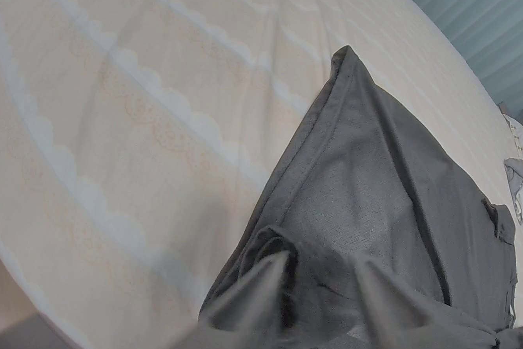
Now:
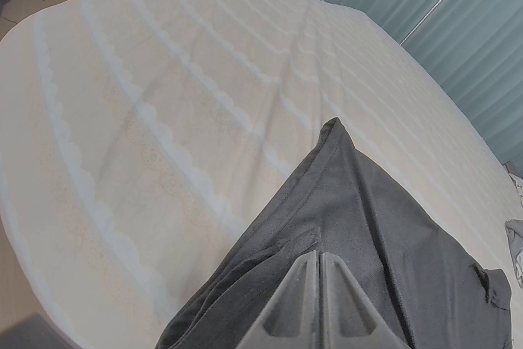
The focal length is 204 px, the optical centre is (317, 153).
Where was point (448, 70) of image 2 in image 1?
[441, 8]
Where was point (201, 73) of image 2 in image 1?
[184, 7]
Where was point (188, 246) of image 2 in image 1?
[204, 209]
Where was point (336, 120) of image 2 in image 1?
[347, 48]
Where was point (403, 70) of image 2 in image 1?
[398, 5]
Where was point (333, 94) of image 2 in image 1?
[335, 24]
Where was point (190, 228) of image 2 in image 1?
[203, 187]
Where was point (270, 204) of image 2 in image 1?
[292, 145]
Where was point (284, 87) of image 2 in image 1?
[282, 16]
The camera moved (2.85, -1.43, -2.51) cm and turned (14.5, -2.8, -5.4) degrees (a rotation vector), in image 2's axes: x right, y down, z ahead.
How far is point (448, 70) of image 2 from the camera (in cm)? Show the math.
In image 1: (441, 8)
Lens distortion: too large to triangulate
Estimated depth ≈ 124.5 cm
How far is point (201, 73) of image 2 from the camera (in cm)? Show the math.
In image 1: (184, 7)
Lens distortion: too large to triangulate
Estimated depth ≈ 21.0 cm
